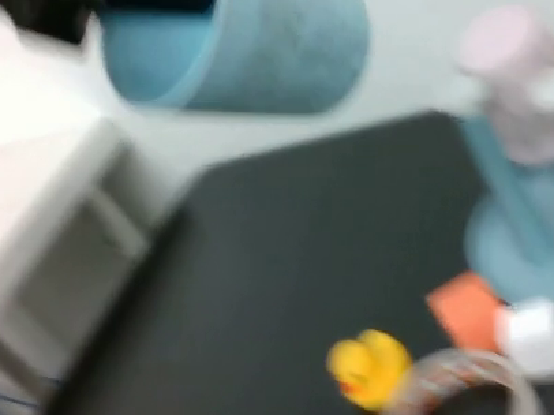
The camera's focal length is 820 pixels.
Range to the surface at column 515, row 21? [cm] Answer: Estimated at 47.0 cm.
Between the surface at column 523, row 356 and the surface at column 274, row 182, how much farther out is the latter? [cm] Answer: Around 34.5 cm, I think.
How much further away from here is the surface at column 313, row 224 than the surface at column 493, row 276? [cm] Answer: Just about 18.4 cm.
